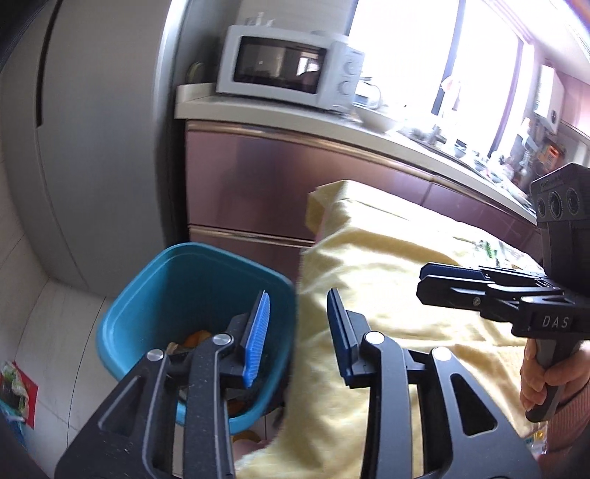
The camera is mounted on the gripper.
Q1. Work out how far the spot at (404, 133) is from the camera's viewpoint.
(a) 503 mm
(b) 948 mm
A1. (b)

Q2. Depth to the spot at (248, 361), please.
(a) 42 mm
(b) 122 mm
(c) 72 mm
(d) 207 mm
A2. (c)

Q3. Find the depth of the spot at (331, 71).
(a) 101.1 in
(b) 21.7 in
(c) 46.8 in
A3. (b)

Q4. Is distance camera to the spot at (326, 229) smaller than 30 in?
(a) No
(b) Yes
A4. (b)

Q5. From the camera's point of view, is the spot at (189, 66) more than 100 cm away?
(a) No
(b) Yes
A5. (a)

